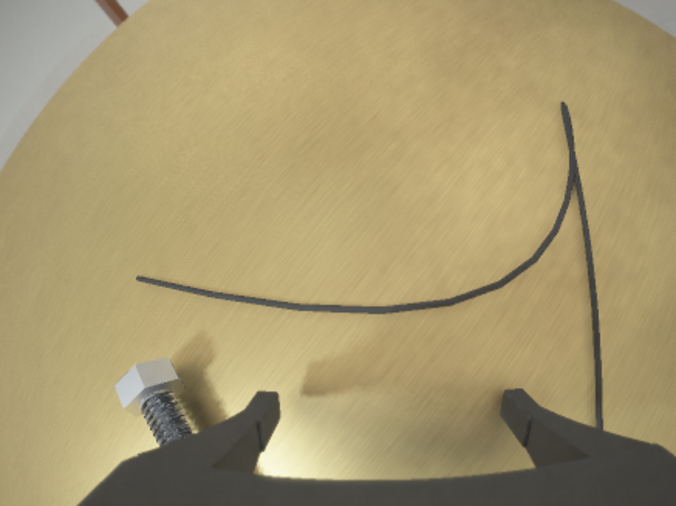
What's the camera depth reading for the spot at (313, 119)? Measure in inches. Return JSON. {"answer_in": 7.3}
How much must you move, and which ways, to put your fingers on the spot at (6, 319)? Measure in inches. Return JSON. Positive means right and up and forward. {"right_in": -13.6, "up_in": 0.5, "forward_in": 2.8}
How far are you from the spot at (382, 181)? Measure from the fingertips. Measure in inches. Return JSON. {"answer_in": 4.2}
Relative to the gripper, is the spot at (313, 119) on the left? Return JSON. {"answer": true}
